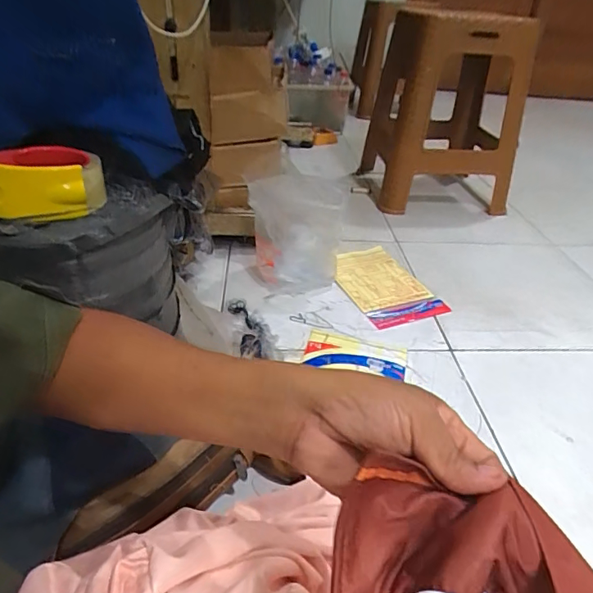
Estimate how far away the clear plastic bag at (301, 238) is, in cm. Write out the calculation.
Endpoints: (293, 168), (293, 292)
True size ≈ 24.4 cm
Size in the image = 292 - 168 = 124 px
Focal length ≈ 470 px
Depth = focal length × true size / size in the image = 470 × 24.4 / 124 = 92.5 cm
